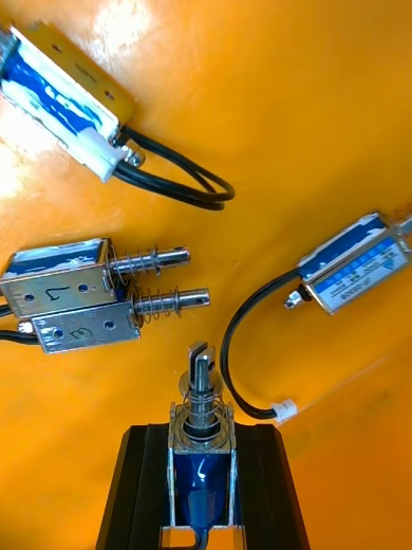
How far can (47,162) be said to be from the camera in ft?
0.367

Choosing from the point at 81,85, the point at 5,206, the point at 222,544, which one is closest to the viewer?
the point at 81,85

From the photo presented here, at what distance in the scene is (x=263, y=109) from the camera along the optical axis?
0.352ft

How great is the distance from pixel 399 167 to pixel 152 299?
8.1cm

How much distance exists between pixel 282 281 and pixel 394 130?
53 millimetres

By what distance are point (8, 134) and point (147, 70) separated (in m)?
0.041

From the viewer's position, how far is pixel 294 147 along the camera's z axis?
4.43 inches

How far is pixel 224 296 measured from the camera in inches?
5.29

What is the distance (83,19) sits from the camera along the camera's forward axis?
95mm

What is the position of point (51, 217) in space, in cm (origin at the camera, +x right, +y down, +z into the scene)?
(-4.5, -1.7, 12.0)

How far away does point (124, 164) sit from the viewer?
69 millimetres

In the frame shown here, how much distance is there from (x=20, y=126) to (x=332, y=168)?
0.086 metres

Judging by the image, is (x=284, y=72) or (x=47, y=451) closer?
(x=284, y=72)

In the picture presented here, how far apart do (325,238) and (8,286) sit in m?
0.092

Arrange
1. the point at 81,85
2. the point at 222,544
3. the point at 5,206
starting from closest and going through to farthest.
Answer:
the point at 81,85, the point at 5,206, the point at 222,544

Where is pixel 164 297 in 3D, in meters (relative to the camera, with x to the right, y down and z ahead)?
(-0.013, 0.007, 0.126)

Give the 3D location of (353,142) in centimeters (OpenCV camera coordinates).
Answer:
(4.1, -3.7, 11.2)

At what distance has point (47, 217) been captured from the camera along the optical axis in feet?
0.392

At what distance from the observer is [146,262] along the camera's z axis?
11.9 centimetres

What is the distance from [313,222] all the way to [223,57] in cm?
5.3

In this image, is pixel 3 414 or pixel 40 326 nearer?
pixel 40 326

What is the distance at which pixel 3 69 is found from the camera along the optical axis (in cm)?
8.9
